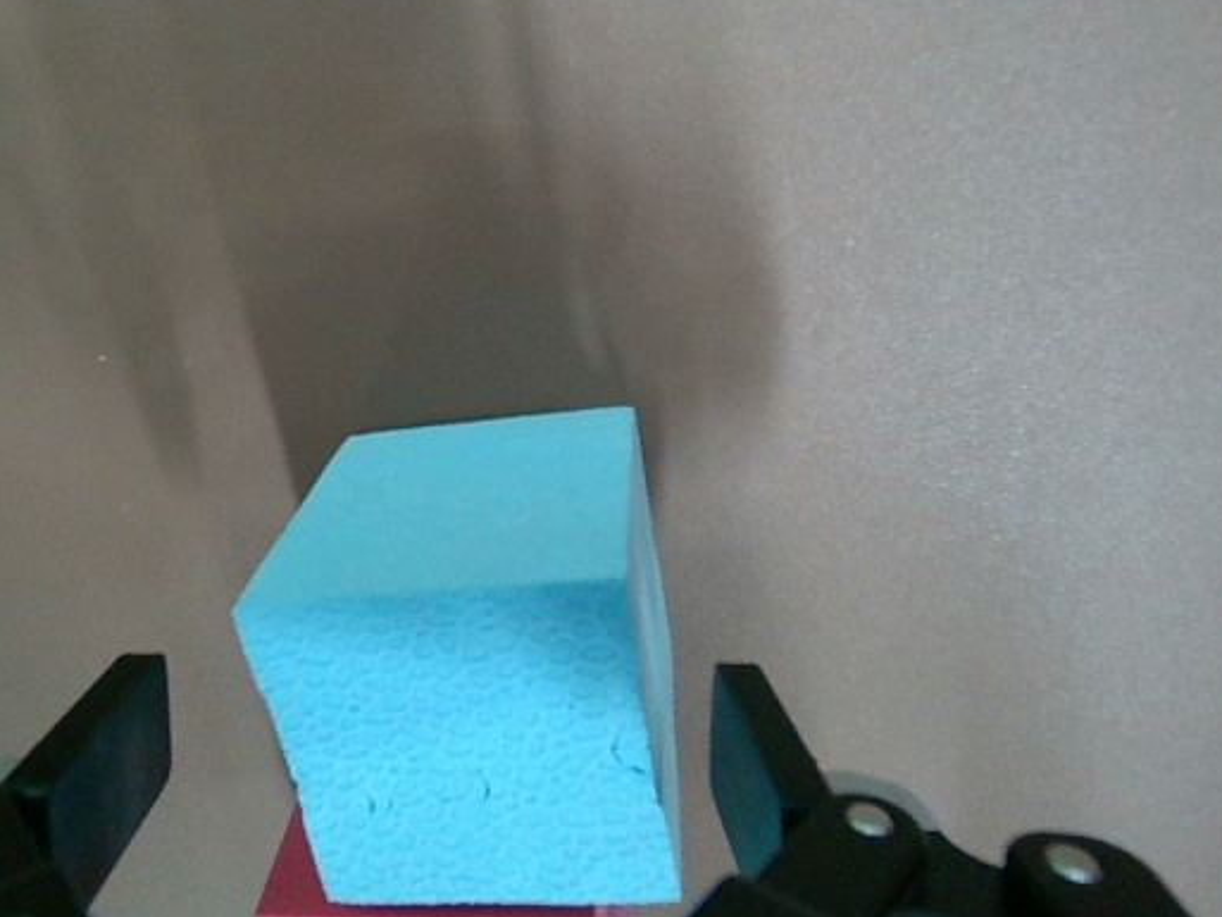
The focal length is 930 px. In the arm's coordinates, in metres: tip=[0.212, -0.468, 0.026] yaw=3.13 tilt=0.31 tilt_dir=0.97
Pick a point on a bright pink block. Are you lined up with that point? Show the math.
Bright pink block: pixel (294, 887)
Where the gripper would land: (442, 709)
Error right in the picture ≈ -0.023 m
Error up in the picture ≈ -0.026 m
Picture right, in the arm's axes = (cos(yaw), sin(yaw)) = (cos(3.13), sin(3.13)) = (-1.000, 0.012)
Picture up, in the arm's axes = (-sin(yaw), cos(yaw)) = (-0.012, -1.000)
Move = error right * picture right + error up * picture up = -0.023 * (-1.000, 0.012) + (-0.026) * (-0.012, -1.000) = (0.023, 0.026) m
Target = tip + move = (0.212, -0.468) + (0.023, 0.026) = (0.235, -0.442) m
Length of the move = sqrt(0.023^2 + 0.026^2) = 0.035 m
Lined up (within 0.02 m)? 0.035 >= 0.02, so no
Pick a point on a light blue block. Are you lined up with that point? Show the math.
Light blue block: pixel (453, 618)
Where the gripper would land: (442, 709)
Error right in the picture ≈ 0.011 m
Error up in the picture ≈ 0.040 m
Picture right, in the arm's axes = (cos(yaw), sin(yaw)) = (cos(3.13), sin(3.13)) = (-1.000, 0.012)
Picture up, in the arm's axes = (-sin(yaw), cos(yaw)) = (-0.012, -1.000)
Move = error right * picture right + error up * picture up = 0.011 * (-1.000, 0.012) + 0.040 * (-0.012, -1.000) = (-0.011, -0.040) m
Target = tip + move = (0.212, -0.468) + (-0.011, -0.040) = (0.201, -0.508) m
Length of the move = sqrt((-0.011)^2 + (-0.040)^2) = 0.041 m
Lined up (within 0.02 m)? 0.041 >= 0.02, so no
